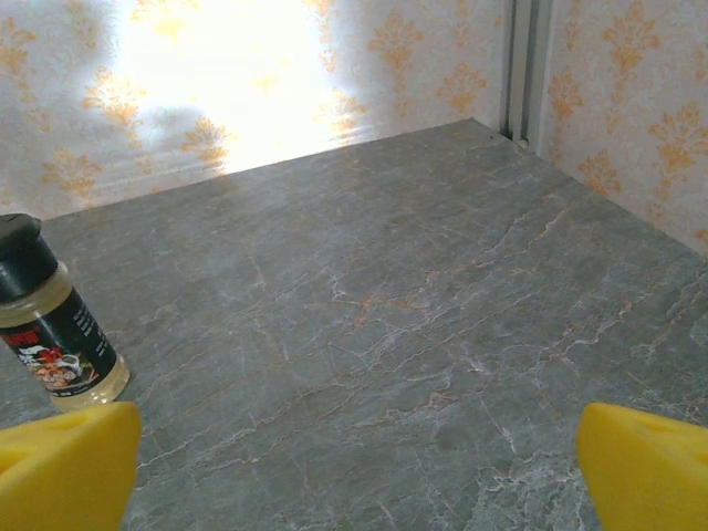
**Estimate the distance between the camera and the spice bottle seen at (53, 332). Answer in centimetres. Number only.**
20

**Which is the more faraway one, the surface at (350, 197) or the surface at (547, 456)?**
surface at (350, 197)

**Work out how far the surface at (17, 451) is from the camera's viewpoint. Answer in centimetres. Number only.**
7

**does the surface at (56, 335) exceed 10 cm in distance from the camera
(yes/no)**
yes

